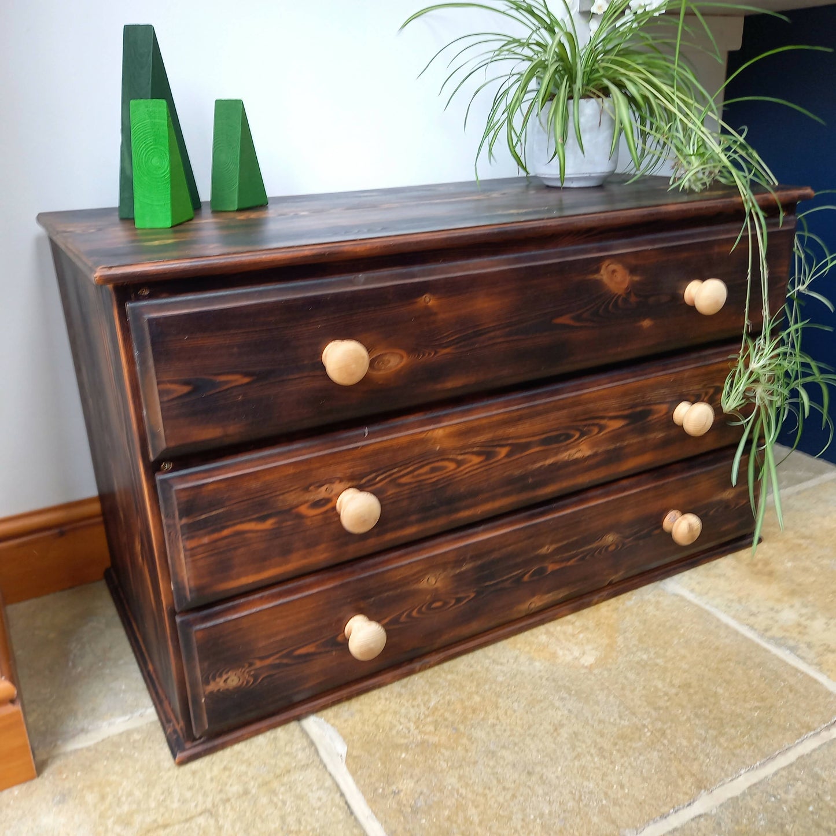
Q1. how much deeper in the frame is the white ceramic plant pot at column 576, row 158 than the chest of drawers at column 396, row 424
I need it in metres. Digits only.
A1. 0.26

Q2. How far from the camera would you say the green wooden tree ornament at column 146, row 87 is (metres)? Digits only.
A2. 1.30

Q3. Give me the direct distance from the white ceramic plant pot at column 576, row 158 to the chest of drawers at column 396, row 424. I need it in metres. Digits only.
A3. 0.49

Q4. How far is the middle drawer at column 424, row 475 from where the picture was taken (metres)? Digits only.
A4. 1.25

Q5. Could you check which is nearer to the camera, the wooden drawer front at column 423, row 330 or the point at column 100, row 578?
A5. wooden drawer front at column 423, row 330

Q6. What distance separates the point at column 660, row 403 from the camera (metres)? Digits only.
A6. 1.40

